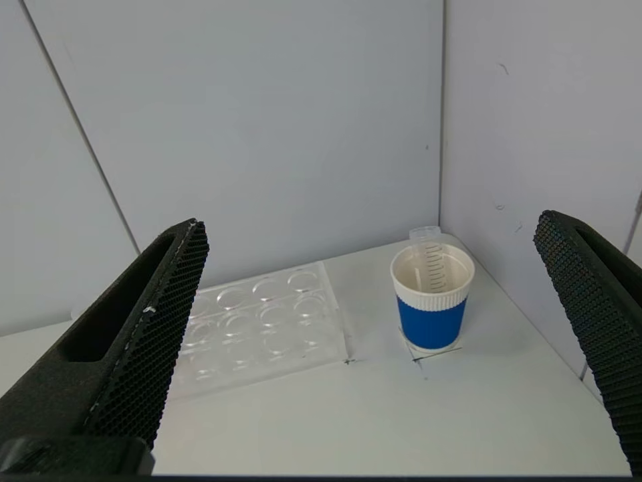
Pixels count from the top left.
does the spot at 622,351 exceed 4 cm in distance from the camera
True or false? true
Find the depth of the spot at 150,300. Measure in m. The depth is 0.093 m.
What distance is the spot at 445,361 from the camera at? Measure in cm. Estimated at 42.0 cm.
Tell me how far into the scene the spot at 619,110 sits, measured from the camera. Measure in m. Around 0.279 m.
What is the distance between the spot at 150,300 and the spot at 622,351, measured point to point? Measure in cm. The distance is about 9.7 cm.
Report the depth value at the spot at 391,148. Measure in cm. It's 54.0 cm away.
